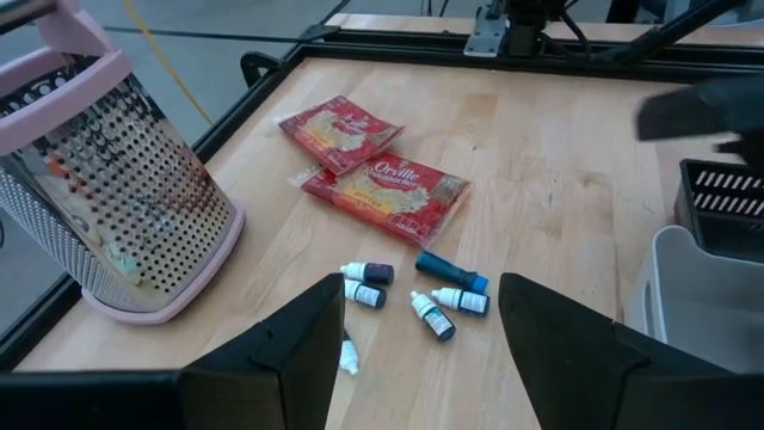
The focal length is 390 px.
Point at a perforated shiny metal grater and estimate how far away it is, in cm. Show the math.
Location: (112, 195)
Endpoints: (31, 233), (163, 116)
Apparent span = sqrt((163 - 31)^2 + (233 - 116)^2) = 176 px
Physical span: about 12.6 cm
Distance = focal length * physical span / apparent span = 390 * 12.6 / 176 = 27.9 cm
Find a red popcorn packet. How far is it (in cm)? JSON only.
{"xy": [396, 192], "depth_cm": 41.6}
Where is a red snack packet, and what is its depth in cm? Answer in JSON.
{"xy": [336, 129], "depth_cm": 49.4}
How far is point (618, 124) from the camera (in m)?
0.475
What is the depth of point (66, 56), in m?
0.286
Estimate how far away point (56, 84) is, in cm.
28.8
